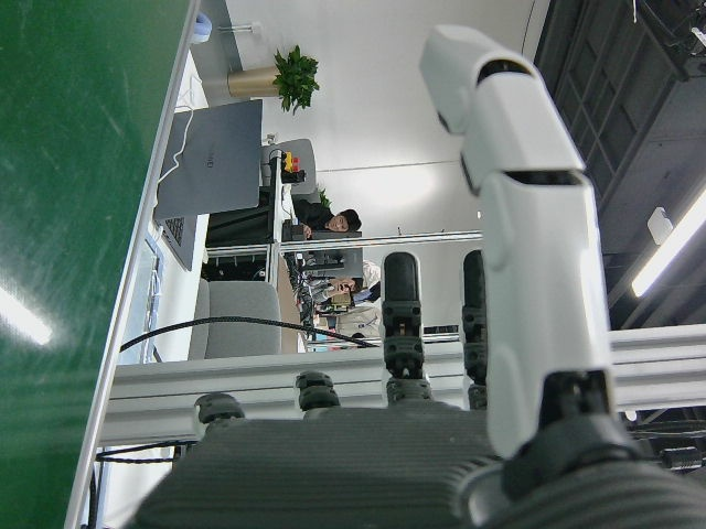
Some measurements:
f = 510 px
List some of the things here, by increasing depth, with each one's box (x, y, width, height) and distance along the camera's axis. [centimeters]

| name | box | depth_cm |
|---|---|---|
| fluorescent light | [0, 288, 52, 57] | 21.8 |
| gray laptop | [154, 100, 107, 120] | 109.5 |
| gray laptop | [157, 216, 40, 55] | 117.0 |

